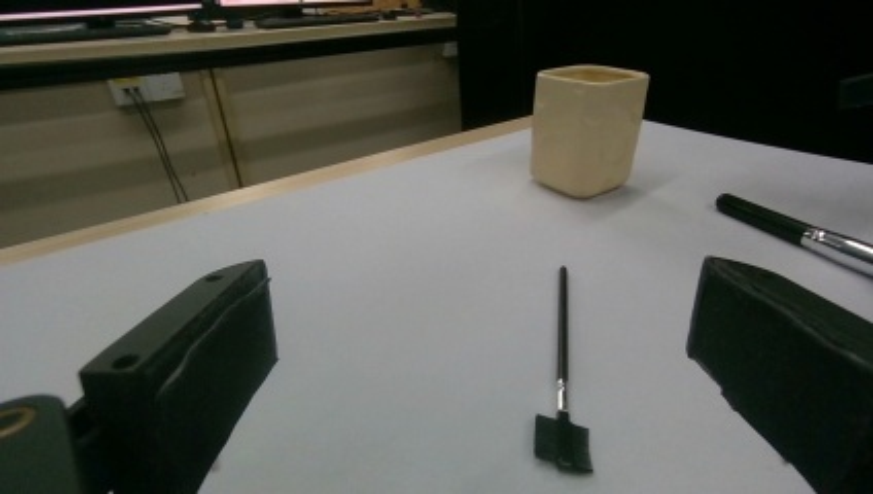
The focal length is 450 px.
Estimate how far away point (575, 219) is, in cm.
39.6
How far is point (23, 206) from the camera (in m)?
1.136
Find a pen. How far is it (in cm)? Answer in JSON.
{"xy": [845, 250], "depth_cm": 32.0}
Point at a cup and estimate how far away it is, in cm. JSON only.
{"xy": [589, 97], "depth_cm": 37.7}
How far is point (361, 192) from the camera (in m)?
0.457
